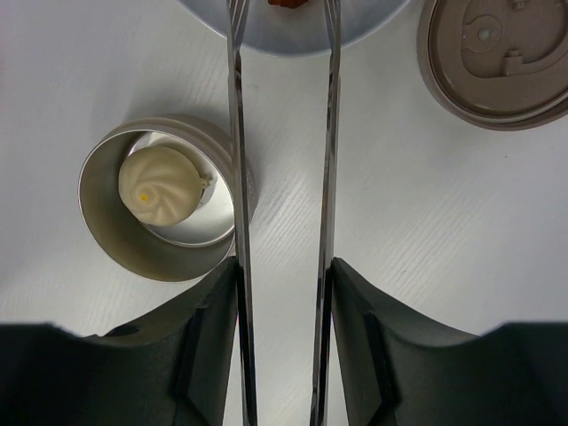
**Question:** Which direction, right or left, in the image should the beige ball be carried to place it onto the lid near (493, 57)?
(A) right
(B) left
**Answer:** (A)

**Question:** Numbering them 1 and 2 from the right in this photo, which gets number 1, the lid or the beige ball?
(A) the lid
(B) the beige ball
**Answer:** (A)

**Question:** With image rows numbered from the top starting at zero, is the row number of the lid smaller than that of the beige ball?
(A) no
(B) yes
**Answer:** (B)

